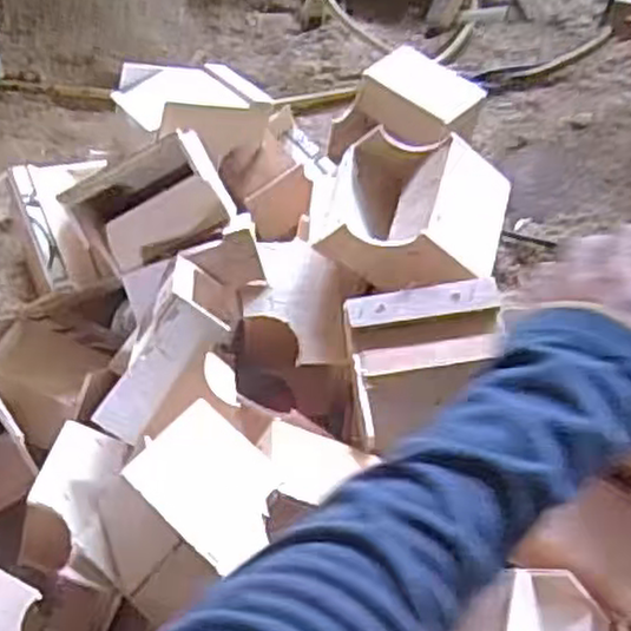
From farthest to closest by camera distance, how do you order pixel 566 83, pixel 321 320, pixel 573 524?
pixel 566 83 > pixel 321 320 > pixel 573 524

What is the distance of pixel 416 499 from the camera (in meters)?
0.319

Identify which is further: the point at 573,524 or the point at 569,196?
the point at 569,196

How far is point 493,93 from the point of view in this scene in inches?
35.47

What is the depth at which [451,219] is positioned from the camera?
1.930 ft

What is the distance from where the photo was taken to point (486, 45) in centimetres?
94.7

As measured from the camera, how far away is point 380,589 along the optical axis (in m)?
0.290

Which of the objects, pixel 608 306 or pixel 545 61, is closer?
pixel 608 306

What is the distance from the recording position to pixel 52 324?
0.662m

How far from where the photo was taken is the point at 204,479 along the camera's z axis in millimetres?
444

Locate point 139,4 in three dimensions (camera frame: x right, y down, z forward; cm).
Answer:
(-19.9, -34.8, 94.7)

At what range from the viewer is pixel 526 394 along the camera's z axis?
0.368 meters

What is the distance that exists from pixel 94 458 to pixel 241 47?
0.550m

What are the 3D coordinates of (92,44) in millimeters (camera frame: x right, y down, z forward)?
(-242, -293, 906)

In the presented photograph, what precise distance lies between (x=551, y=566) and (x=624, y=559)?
4.3cm

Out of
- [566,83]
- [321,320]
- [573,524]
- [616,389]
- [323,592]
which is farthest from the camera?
[566,83]

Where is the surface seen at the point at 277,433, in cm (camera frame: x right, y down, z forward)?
(-2.3, 7.0, 49.7)

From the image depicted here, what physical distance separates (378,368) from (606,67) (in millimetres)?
553

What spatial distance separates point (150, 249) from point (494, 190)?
0.257 m

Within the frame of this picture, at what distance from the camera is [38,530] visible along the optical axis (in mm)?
540

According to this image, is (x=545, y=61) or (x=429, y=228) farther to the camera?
(x=545, y=61)

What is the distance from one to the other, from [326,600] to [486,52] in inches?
30.31

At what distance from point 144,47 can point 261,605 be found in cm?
75.8
